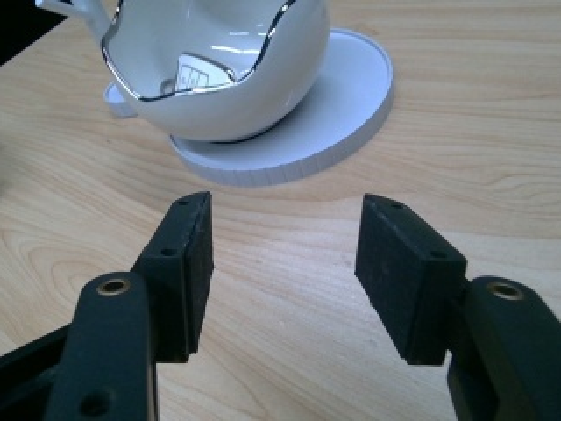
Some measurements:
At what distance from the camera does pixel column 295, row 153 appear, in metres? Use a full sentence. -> Pixel column 295, row 153 appears at a camera distance of 0.231m.
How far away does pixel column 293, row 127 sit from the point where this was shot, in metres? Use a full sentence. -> Relative to the camera, pixel column 293, row 127 sits at a depth of 0.247m.
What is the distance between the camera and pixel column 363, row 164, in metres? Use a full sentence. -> As far as I can tell, pixel column 363, row 164 is 0.233m from the camera.
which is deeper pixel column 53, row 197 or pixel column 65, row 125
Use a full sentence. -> Between pixel column 53, row 197 and pixel column 65, row 125, the greater distance from the camera belongs to pixel column 65, row 125.
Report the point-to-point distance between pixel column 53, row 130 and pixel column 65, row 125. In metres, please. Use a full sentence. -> Pixel column 53, row 130 and pixel column 65, row 125 sit about 0.013m from each other.
